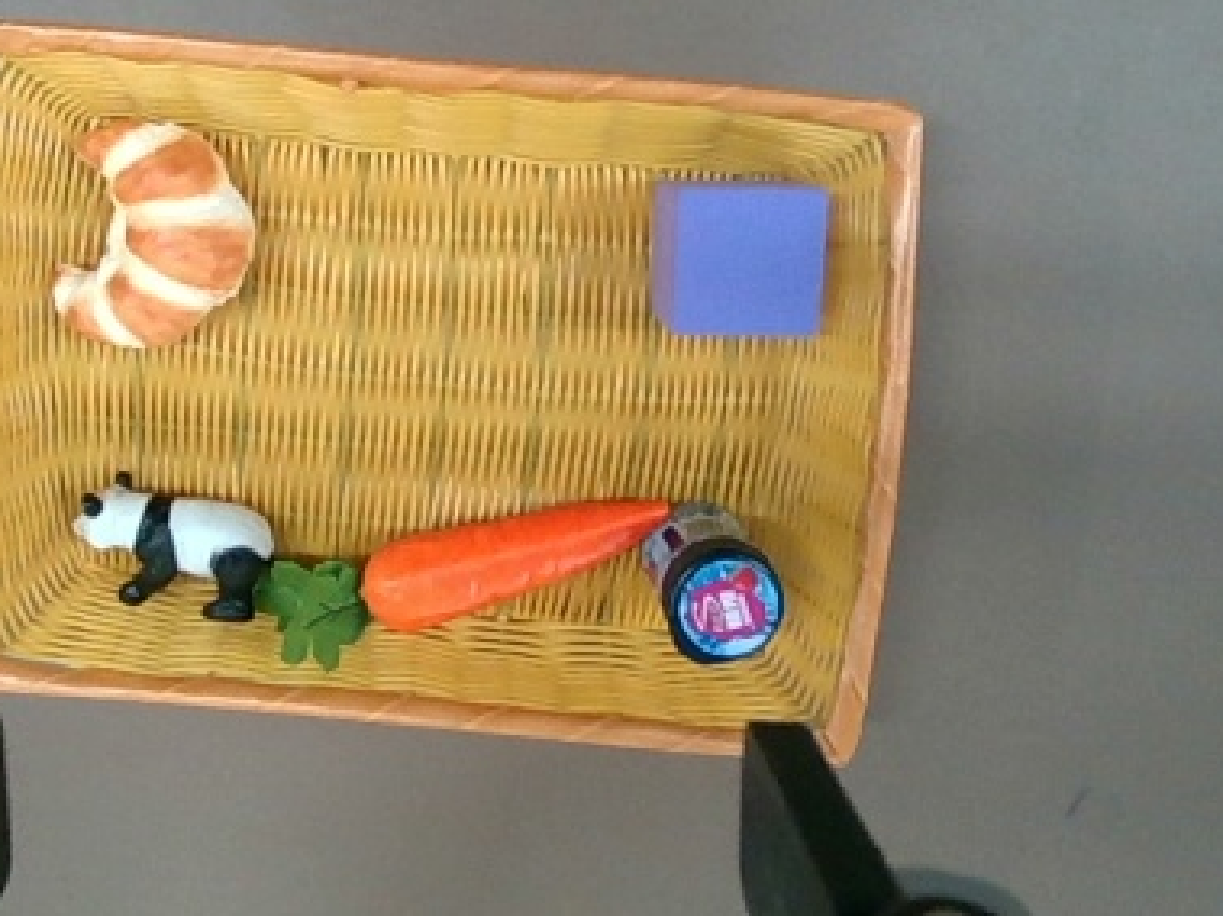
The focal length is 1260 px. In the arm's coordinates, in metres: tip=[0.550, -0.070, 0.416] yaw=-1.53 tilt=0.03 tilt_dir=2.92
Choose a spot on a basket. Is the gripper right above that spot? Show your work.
Basket: pixel (437, 349)
Where the gripper would land: (438, 353)
Gap right in the image ≈ 0.000 m
Gap up in the image ≈ 0.001 m
Image right, in the arm's axes = (cos(yaw), sin(yaw)) = (cos(-1.53), sin(-1.53)) = (0.041, -0.999)
Image up, in the arm's axes = (-sin(yaw), cos(yaw)) = (0.999, 0.041)
Move = gap right * image right + gap up * image up = 0.000 * (0.041, -0.999) + 0.001 * (0.999, 0.041) = (0.001, 0.000) m
Target = tip + move = (0.550, -0.070) + (0.001, 0.000) = (0.551, -0.070) m
Length of the move = sqrt(0.001^2 + 0.000^2) = 0.001 m
Lined up (within 0.02 m)? 0.001 < 0.02, so yes
